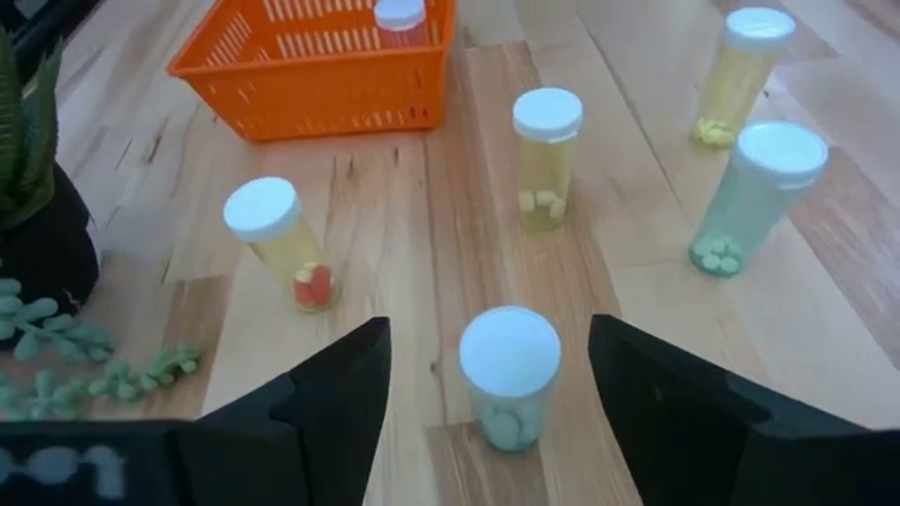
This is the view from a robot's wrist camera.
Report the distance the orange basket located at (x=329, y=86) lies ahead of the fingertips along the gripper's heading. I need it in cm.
16.1 cm
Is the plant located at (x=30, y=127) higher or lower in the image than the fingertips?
higher
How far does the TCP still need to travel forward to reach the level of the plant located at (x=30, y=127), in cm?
7.9 cm
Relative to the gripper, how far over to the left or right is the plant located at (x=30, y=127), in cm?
left by 16.9 cm
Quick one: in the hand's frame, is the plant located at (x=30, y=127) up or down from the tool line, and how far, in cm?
up by 4.3 cm
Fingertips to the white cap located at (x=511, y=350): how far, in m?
0.010 m
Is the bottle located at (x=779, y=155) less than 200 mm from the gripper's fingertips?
yes
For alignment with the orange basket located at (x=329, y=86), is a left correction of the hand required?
yes
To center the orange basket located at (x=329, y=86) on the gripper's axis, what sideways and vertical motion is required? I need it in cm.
left by 7.6 cm / up by 5.8 cm
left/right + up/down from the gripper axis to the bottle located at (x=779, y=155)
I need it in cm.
right by 9.6 cm / up by 3.6 cm
